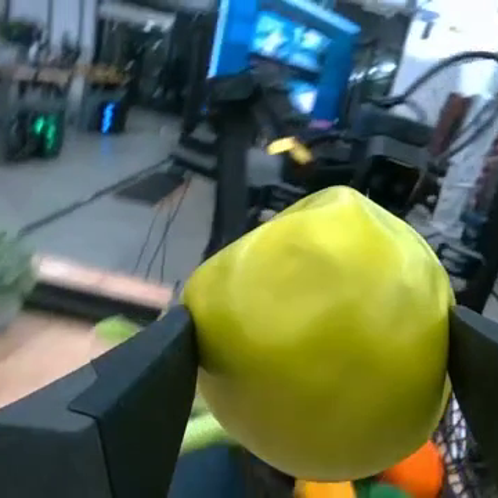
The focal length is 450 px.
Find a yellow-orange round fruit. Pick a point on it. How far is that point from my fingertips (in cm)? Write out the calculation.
Where the fingertips would meet: at (317, 331), depth ≈ 11.0 cm
Yellow-orange round fruit: at (320, 299), depth ≈ 9.5 cm
Ahead = object depth - fingertip depth = 9.5 - 11.0 = -1.5 cm
Right of the fingertips ≈ -0.1 cm
Down from the fingertips ≈ -0.9 cm
Total distance = √(ahead² + right² + down²) = √((-1.5)² + (-0.1)² + (-0.9)²) = 1.8 cm
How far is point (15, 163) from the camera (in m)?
4.209
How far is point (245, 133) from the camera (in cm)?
64.2
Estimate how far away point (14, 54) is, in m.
4.524
